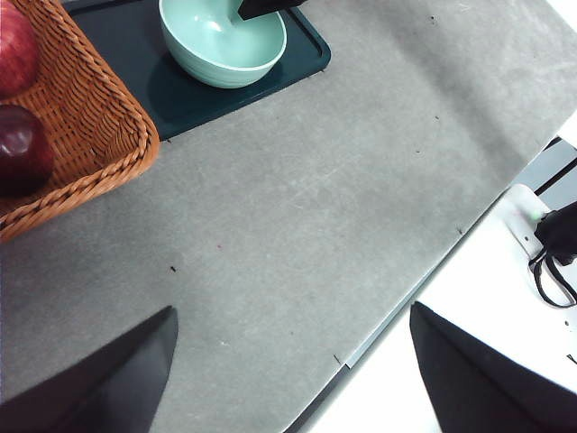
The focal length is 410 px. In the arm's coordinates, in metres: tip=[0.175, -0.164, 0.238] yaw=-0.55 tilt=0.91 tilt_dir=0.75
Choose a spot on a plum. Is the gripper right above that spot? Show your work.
Plum: at (20, 149)
Spot straight below the gripper: (201, 395)
Offset right in the picture ≈ -0.142 m
Offset up in the picture ≈ 0.138 m
Picture right, in the arm's axes = (cos(yaw), sin(yaw)) = (cos(-0.55), sin(-0.55)) = (0.853, -0.523)
Picture up, in the arm's axes = (-sin(yaw), cos(yaw)) = (0.523, 0.853)
Move = offset right * picture right + offset up * picture up = -0.142 * (0.853, -0.523) + 0.138 * (0.523, 0.853) = (-0.049, 0.192) m
New position = tip + move = (0.175, -0.164) + (-0.049, 0.192) = (0.126, 0.028) m
Length of the move = sqrt((-0.049)^2 + 0.192^2) = 0.198 m
Lined up (within 0.02 m)? 0.198 >= 0.02, so no
